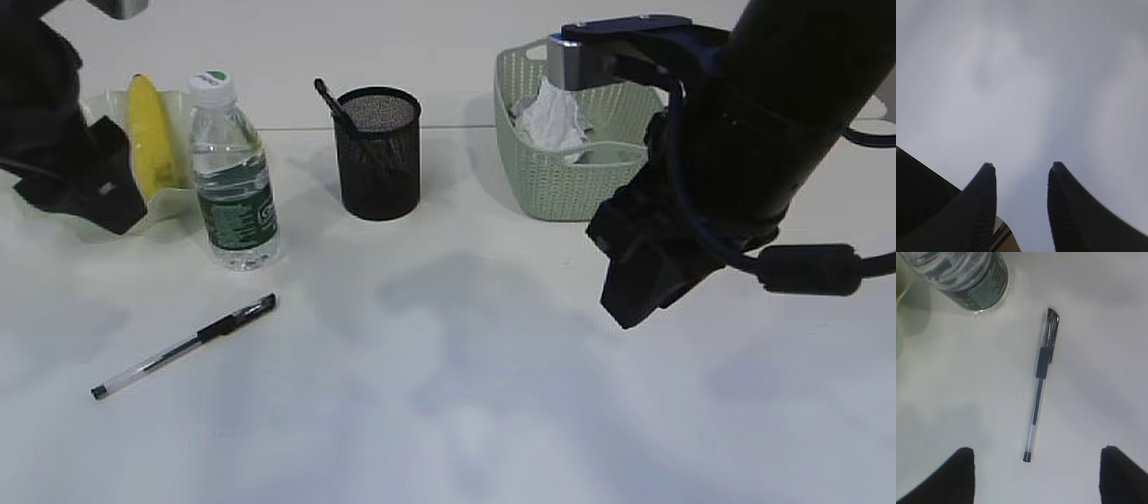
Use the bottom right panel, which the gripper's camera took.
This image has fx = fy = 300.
How far must I translate sideways so my jaws align with the bottle at [959, 277] in mm? Digits only. Use signs: + is right.
Answer: -53
Which way, up or down in its own camera frame, should the end effector shift to point directly at the bottle at [959, 277]?
Answer: up
How much does the wrist need to advance for the fingertips to be even with the bottle at [959, 277] in mm? Digits only.
Answer: 126
